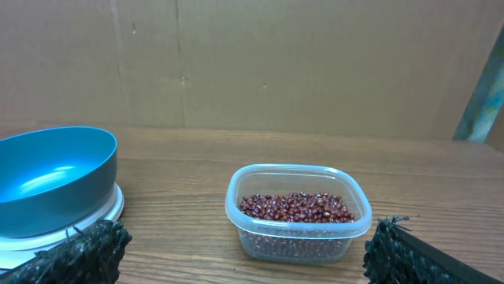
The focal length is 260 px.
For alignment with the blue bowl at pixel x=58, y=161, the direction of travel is left.
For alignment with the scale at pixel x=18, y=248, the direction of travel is left.
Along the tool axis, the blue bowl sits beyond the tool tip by 9.7 inches.
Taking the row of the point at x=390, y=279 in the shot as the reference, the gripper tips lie above it.
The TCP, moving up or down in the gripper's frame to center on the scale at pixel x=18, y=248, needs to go 5.3 inches down.
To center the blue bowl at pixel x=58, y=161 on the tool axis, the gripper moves 11.0 inches to the left and 4.3 inches down.
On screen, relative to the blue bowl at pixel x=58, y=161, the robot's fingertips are lower.
